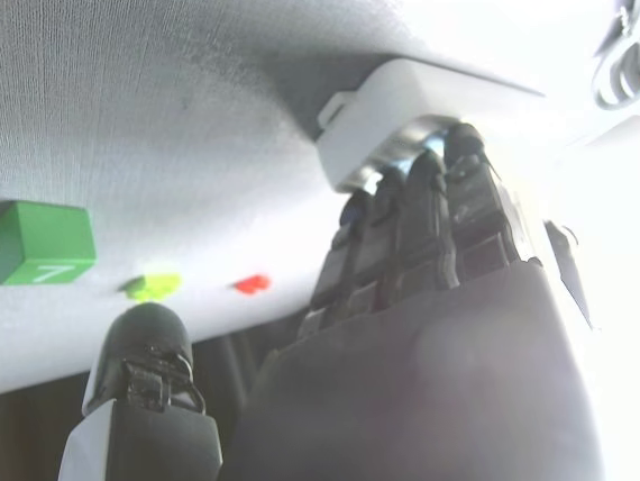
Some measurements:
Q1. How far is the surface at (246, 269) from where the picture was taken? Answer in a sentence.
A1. That's 38.9 cm.

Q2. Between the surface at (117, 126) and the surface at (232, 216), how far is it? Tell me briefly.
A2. Looks like 11.7 cm.

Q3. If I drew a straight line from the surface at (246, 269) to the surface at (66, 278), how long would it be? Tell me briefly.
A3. Looks like 22.0 cm.

